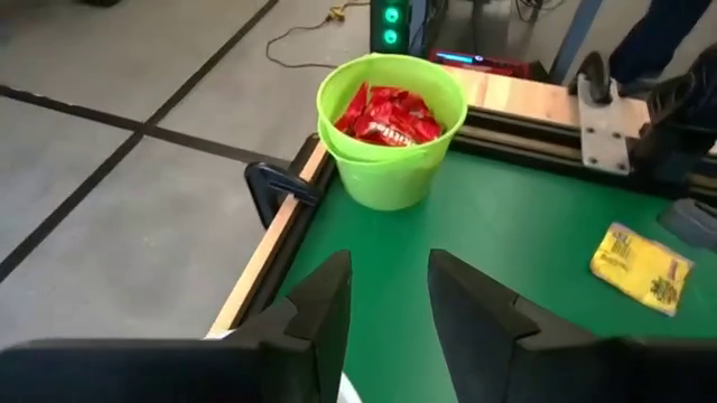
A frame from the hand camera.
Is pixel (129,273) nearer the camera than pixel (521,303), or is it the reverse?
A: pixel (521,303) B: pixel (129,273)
A
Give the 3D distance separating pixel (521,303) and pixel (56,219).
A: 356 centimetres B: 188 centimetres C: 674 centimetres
B
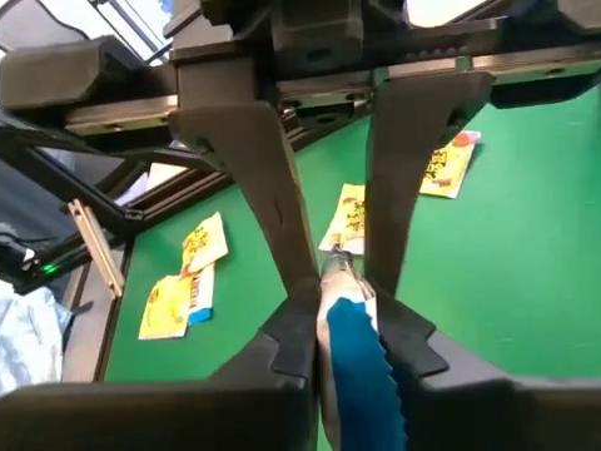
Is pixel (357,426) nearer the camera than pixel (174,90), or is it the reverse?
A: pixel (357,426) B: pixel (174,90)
A
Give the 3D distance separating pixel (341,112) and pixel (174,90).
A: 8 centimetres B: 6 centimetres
B
